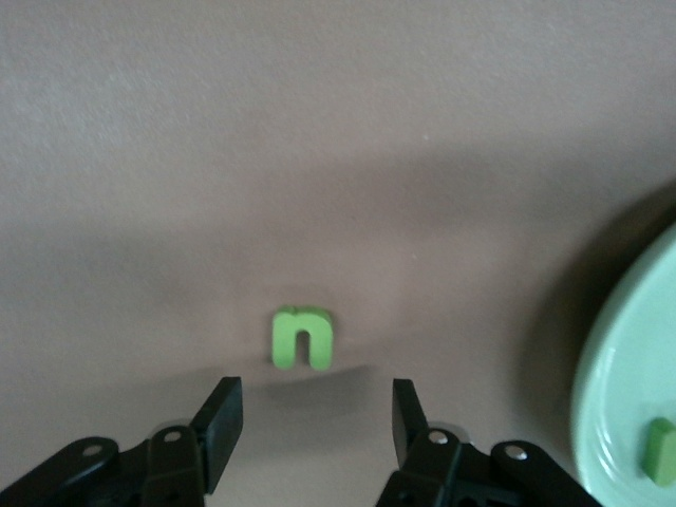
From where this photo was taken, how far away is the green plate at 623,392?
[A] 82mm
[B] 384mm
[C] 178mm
[C] 178mm
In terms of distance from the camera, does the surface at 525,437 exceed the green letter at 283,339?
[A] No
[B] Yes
[B] Yes
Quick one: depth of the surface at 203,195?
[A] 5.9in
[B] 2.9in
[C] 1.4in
[A] 5.9in
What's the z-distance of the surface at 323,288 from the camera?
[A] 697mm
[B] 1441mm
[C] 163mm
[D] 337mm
[C] 163mm
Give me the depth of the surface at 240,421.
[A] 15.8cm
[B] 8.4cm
[A] 15.8cm
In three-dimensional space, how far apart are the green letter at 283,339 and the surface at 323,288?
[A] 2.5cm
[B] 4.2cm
[A] 2.5cm
